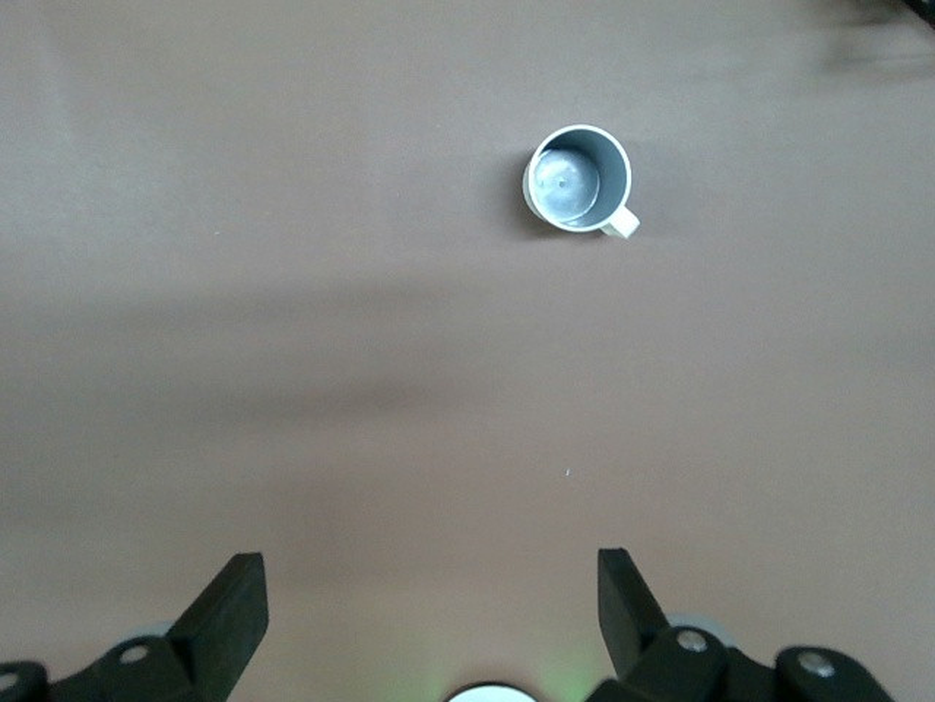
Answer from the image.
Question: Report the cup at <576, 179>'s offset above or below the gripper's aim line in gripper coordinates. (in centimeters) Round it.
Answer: up 18

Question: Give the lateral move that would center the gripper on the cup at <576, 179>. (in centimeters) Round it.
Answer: right 11

